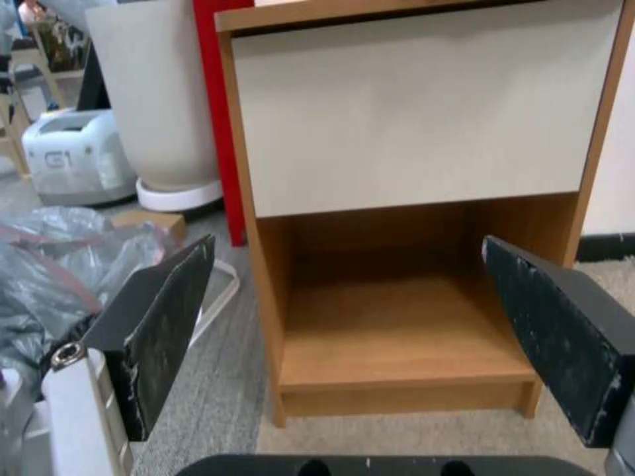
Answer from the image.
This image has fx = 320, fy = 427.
[INFO] lens-to-spot at <55, 90> distance (inches): 64
[INFO] lens-to-spot at <315, 311> distance (inches): 23
[INFO] lens-to-spot at <289, 88> distance (inches): 13
[INFO] lens-to-spot at <467, 221> distance (inches): 27
[INFO] lens-to-spot at <390, 276> distance (inches): 25
[INFO] lens-to-spot at <424, 355> distance (inches): 20
